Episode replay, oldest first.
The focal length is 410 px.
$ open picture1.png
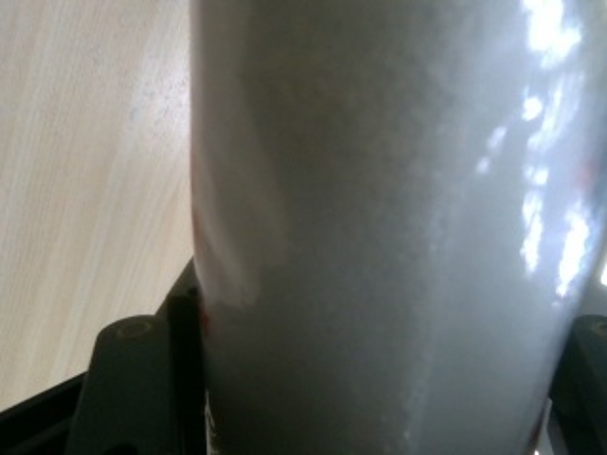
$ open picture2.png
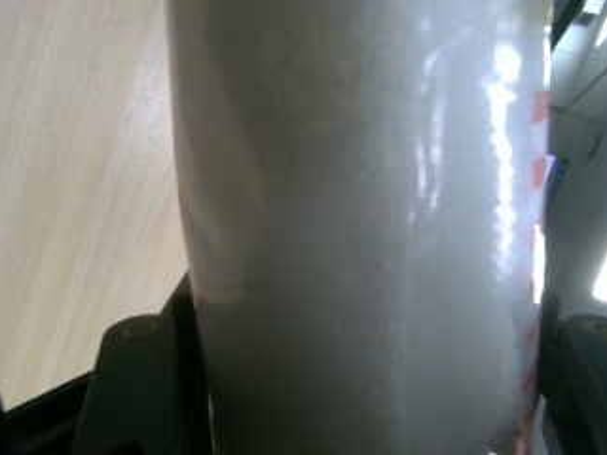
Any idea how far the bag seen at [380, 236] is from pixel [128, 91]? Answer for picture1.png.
About 20.0 centimeters.
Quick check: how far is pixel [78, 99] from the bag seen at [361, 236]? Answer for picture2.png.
About 18.5 centimeters.
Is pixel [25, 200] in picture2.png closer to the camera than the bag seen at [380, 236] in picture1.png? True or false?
False.
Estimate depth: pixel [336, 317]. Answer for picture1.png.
About 5.7 centimeters.
